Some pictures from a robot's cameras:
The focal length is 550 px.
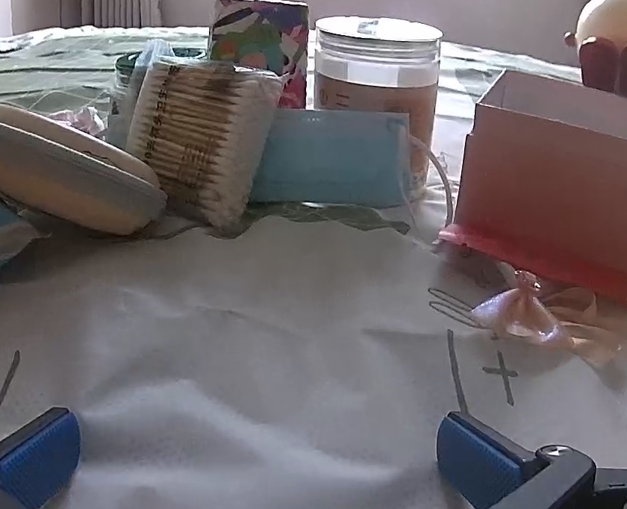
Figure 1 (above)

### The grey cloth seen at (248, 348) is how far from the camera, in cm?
18.4 centimeters

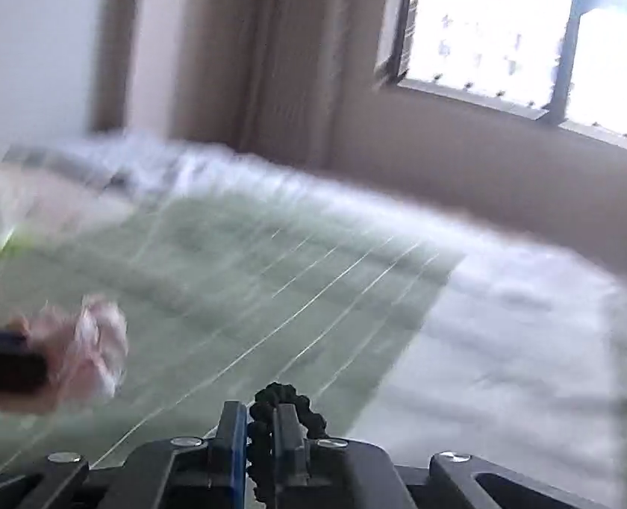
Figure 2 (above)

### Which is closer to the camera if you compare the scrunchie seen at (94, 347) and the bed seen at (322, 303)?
The scrunchie

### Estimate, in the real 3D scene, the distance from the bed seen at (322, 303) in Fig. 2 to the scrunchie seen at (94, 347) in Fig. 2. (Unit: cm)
55.2 centimeters

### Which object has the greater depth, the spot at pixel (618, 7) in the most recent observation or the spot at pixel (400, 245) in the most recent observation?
The spot at pixel (618, 7) in the most recent observation

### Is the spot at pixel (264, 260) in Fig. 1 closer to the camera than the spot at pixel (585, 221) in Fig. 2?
Yes

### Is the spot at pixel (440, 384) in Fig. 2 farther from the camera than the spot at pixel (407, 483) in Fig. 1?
Yes

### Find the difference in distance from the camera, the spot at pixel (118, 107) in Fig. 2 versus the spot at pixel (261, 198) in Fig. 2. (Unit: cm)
53.2 centimeters

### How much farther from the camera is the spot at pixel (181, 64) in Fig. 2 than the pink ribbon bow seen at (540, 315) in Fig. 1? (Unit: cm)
169.5 centimeters

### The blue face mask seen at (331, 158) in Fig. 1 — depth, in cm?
28.1 centimeters

